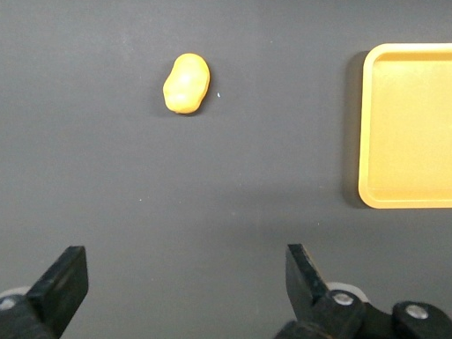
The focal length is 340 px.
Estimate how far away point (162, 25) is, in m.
0.55
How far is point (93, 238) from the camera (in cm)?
59.3
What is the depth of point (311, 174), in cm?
57.9
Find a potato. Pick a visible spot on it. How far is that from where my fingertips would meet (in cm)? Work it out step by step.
Where the fingertips would meet: at (187, 267), depth: about 16.4 cm
Potato: at (186, 82), depth: about 51.4 cm
Forward = object depth - fingertip depth = 51.4 - 16.4 = 35.0 cm
Right of the fingertips: about -2.4 cm
Down from the fingertips: about -14.7 cm
Total distance = sqrt(forward^2 + right^2 + down^2) = sqrt(35.0^2 + (-2.4)^2 + (-14.7)^2) = 38.0 cm
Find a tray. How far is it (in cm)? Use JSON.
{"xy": [426, 126], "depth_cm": 56.4}
